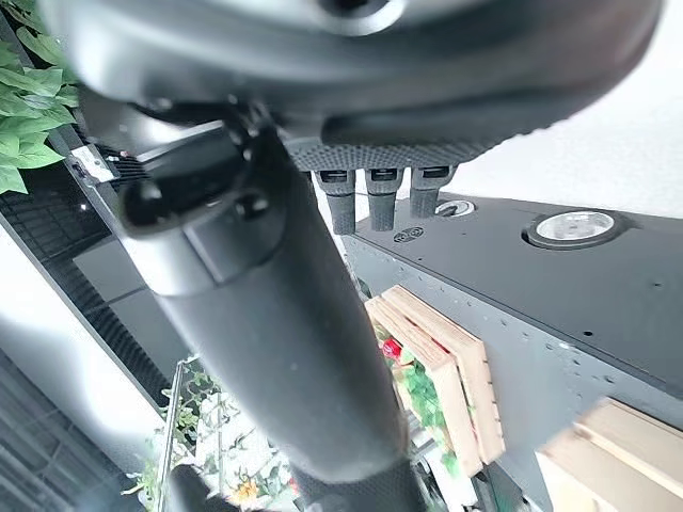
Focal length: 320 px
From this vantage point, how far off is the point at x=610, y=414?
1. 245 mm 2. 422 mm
2
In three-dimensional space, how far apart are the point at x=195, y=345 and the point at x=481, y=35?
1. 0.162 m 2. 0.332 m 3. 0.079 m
3
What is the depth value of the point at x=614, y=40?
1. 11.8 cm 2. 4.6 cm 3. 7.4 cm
2
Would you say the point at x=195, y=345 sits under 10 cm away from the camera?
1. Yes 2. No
1
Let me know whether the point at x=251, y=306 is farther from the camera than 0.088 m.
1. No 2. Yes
1
